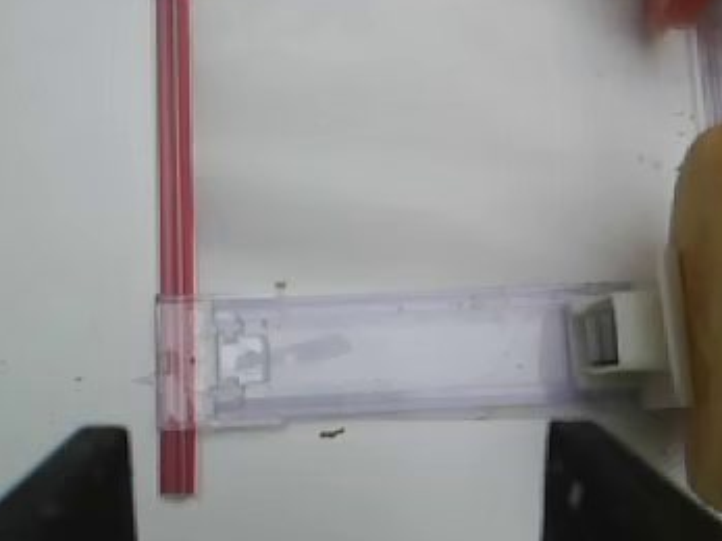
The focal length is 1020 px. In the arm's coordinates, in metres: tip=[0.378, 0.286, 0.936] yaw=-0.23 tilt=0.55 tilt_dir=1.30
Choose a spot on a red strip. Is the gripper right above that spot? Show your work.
Red strip: pixel (186, 273)
Spot straight below the gripper: (315, 462)
Gap right in the picture ~ -0.039 m
Gap up in the picture ~ 0.056 m
Picture right, in the arm's axes = (cos(yaw), sin(yaw)) = (cos(-0.23), sin(-0.23)) = (0.974, -0.228)
Picture up, in the arm's axes = (-sin(yaw), cos(yaw)) = (0.228, 0.974)
Move = gap right * picture right + gap up * picture up = -0.039 * (0.974, -0.228) + 0.056 * (0.228, 0.974) = (-0.025, 0.063) m
New position = tip + move = (0.378, 0.286) + (-0.025, 0.063) = (0.353, 0.349) m
Length of the move = sqrt((-0.025)**2 + 0.063**2) = 0.068 m
Lined up (within 0.02 m)? 0.068 >= 0.02, so no
